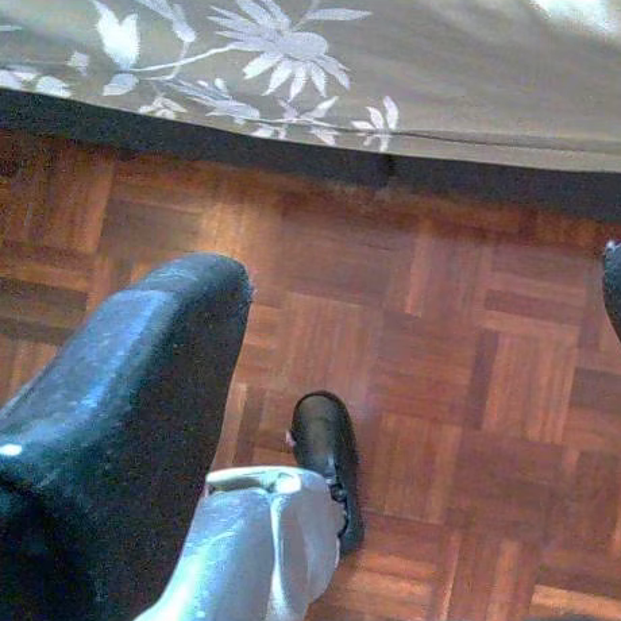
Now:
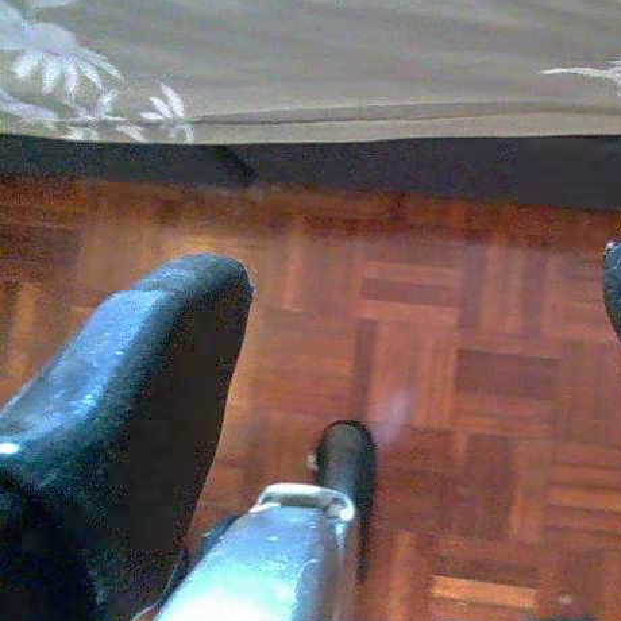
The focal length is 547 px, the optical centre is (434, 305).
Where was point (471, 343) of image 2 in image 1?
[589, 362]
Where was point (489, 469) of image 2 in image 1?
[597, 485]
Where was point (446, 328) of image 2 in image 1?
[565, 345]
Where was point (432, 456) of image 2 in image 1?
[542, 469]
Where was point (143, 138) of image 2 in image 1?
[334, 142]
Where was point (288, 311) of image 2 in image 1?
[409, 315]
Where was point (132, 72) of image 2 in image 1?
[363, 83]
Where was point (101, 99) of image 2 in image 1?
[319, 105]
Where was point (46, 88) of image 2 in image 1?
[267, 89]
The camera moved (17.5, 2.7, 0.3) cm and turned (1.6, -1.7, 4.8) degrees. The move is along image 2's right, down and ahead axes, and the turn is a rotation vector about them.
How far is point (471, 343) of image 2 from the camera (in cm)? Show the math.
Match in image 1: (589, 362)
Lens distortion: small
With the camera's turn undone = (589, 362) rotated by (-1.6, 1.7, -4.8) degrees = (612, 364)
Shift in x = 612 − 471 = 141 px
Pixels from centre = 612 − 434 = 178 px
Depth = (focal length × move right − pixels from centre × move ahead) ÷ shift = (547 × 17.5 − 178 × 0.3) ÷ 141 = (9572.5 − 53.4) ÷ 141 = 9519.1 ÷ 141 = 67.5 cm
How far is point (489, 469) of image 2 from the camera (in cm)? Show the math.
Match in image 1: (597, 485)
Lens distortion: small
With the camera's turn undone = (597, 485) rotated by (-1.6, 1.7, -4.8) degrees = (632, 489)
Shift in x = 632 − 489 = 143 px
Pixels from centre = 632 − 434 = 198 px
Depth = (focal length × move right − pixels from centre × move ahead) ÷ shift = (547 × 17.5 − 198 × 0.3) ÷ 143 = (9572.5 − 59.4) ÷ 143 = 9513.1 ÷ 143 = 66.5 cm
